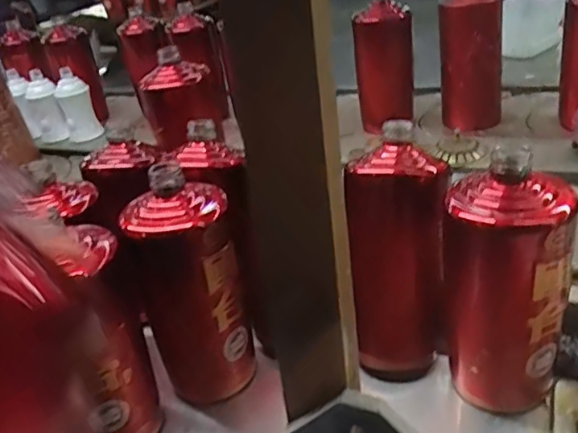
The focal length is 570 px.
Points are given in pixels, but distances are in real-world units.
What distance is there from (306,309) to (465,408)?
225mm

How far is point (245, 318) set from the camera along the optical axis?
18.15 inches

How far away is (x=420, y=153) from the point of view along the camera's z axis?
44.6 centimetres

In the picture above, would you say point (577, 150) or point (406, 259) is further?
point (577, 150)

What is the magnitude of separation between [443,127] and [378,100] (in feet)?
0.38

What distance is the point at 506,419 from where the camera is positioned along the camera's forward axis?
1.395ft

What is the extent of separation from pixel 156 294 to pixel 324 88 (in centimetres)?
31.6

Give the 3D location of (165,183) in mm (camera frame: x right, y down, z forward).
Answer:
(-90, -24, 418)

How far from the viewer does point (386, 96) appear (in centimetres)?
79.8

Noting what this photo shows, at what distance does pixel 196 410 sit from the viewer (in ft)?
1.56

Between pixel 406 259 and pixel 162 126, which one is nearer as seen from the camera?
pixel 406 259

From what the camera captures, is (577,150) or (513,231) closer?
(513,231)

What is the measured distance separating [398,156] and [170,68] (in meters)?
0.32

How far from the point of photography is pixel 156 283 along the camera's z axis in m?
0.49

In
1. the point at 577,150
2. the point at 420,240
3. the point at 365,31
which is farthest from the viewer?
the point at 365,31

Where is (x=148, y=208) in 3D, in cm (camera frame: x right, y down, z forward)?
(-10.3, -0.6, 41.9)

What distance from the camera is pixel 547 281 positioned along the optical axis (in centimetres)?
36.4

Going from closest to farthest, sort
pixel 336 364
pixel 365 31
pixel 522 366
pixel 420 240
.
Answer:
pixel 336 364, pixel 522 366, pixel 420 240, pixel 365 31

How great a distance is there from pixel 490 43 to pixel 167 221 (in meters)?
0.49

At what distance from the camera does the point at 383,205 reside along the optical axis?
45.2 cm

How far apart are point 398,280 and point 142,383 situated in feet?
0.71

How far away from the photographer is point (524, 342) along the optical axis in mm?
386

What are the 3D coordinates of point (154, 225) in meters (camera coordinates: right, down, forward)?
(-0.096, 0.007, 0.408)
